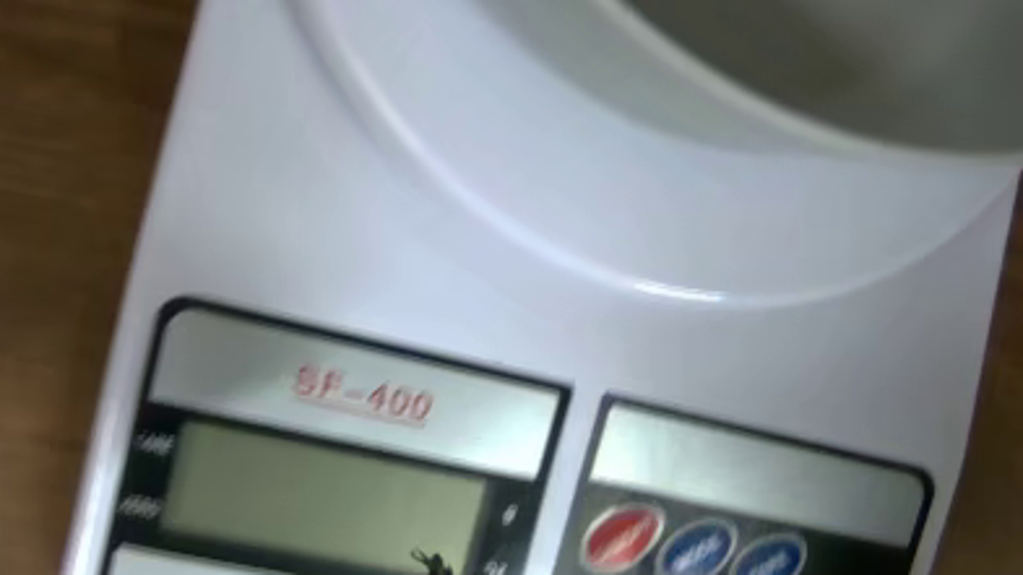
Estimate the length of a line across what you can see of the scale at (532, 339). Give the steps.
Real span ≈ 15.2 cm
Edges: (141, 232), (968, 423)
Apparent span = √((968 - 141)² + (423 - 232)²) = 849 px
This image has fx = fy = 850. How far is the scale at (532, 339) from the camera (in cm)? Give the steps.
Distance = focal length × real span / apparent span = 850 × 15.2 / 849 = 15.2 cm
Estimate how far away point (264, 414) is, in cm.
13.6
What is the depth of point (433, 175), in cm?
12.8
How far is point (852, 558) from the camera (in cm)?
15.7
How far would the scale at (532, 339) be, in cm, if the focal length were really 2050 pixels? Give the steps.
Distance = focal length × real span / apparent span = 2050 × 15.2 / 849 = 36.7 cm
